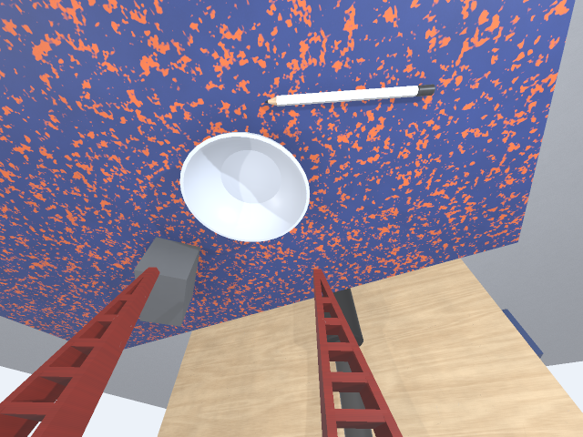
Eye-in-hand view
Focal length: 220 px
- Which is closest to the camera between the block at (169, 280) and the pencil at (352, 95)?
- The pencil.
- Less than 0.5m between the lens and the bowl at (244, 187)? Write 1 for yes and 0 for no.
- 1
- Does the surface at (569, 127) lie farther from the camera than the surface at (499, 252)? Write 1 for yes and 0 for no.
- 0
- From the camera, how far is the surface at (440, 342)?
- 0.474m.
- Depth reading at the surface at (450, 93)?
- 0.195m.
